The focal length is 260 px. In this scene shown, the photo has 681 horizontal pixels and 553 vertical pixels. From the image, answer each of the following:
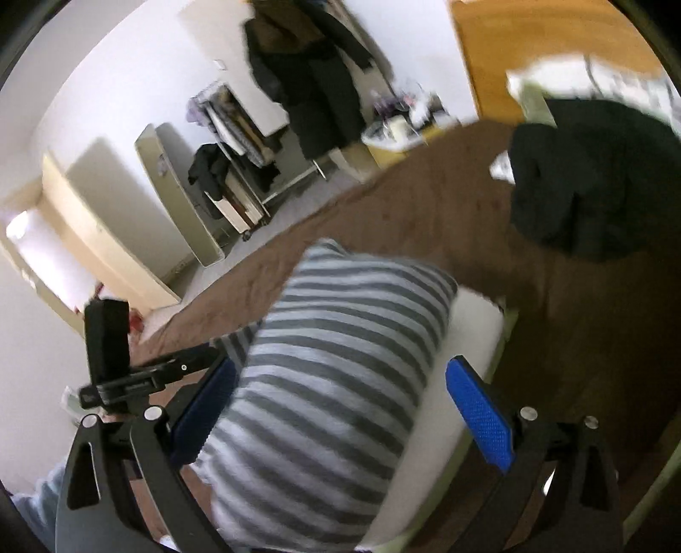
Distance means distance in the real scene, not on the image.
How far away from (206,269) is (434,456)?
2375 mm

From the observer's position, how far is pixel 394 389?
14.1 cm

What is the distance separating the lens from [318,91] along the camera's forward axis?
1.123 metres

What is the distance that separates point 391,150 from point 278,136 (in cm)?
91.9

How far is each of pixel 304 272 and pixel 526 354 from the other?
0.958 feet

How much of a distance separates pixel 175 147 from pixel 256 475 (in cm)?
243.2

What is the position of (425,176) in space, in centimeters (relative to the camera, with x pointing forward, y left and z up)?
(61.5, -22.3, 28.0)

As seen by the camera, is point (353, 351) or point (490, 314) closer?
point (353, 351)

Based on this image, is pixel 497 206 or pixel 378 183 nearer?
pixel 497 206

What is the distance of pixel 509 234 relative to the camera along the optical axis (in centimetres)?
38.8

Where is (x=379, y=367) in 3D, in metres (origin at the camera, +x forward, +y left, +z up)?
(0.147, -0.023, -0.049)

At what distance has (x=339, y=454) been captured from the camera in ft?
0.379

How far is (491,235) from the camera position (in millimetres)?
409

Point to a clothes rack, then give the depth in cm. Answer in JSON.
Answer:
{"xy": [238, 141], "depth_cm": 152.7}

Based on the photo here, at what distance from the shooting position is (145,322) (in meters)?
2.264

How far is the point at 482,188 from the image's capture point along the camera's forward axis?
48.9 cm

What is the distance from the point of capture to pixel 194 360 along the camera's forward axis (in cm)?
20.9

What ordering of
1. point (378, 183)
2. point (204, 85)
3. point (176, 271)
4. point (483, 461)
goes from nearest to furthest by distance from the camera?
point (483, 461) < point (378, 183) < point (204, 85) < point (176, 271)
